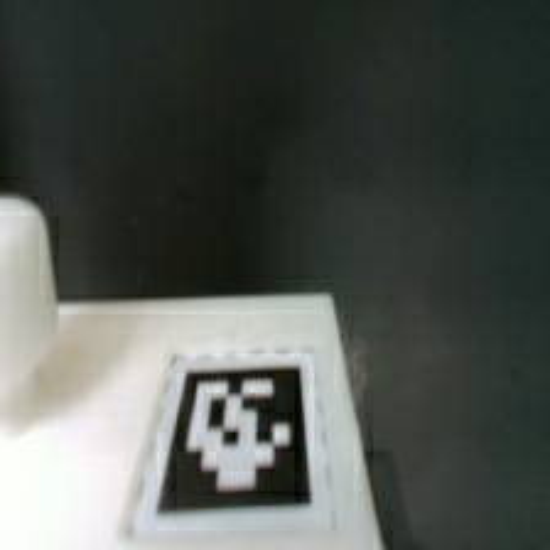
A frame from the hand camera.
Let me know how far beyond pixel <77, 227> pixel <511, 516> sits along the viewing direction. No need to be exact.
3 centimeters

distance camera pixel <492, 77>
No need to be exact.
12 centimeters

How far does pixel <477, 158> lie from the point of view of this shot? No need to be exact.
13 centimeters

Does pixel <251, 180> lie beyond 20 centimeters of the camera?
no

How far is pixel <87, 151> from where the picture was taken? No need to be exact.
12 centimeters

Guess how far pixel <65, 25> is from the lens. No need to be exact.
11 centimeters

